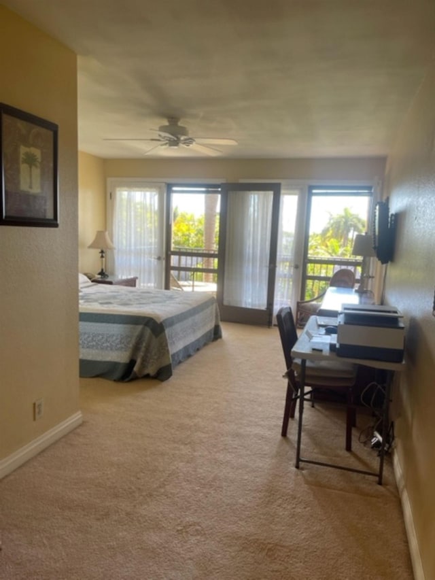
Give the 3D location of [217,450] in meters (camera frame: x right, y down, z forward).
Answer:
(0.00, 1.03, 2.60)

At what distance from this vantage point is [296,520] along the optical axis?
1.98 metres

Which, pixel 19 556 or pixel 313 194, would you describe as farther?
pixel 313 194

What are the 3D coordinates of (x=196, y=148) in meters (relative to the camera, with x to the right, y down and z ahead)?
(-0.24, -1.57, 4.50)

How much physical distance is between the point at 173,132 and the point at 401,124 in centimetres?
205

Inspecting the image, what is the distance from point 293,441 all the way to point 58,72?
2753mm

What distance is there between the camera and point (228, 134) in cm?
445

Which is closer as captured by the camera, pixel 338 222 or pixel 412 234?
pixel 412 234

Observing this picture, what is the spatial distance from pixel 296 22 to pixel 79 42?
4.10ft

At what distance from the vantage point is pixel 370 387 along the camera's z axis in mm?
3168

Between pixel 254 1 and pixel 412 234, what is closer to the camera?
pixel 254 1

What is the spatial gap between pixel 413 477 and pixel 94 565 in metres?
1.50

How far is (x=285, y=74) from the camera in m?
2.67

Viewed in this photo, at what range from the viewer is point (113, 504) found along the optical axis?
204 centimetres

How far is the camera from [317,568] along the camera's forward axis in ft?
5.59

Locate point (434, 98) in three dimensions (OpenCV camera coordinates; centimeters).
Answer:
(118, -104, 220)

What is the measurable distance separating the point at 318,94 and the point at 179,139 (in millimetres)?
1422

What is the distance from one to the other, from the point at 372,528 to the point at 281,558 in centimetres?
51

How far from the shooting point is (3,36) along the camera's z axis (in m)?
2.02

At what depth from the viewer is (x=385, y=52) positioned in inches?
90.7

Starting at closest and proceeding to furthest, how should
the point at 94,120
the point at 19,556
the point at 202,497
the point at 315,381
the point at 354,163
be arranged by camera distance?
1. the point at 19,556
2. the point at 202,497
3. the point at 315,381
4. the point at 94,120
5. the point at 354,163

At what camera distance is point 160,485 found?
2219 millimetres

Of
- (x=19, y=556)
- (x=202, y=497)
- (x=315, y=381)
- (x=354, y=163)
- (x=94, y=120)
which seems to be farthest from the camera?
(x=354, y=163)
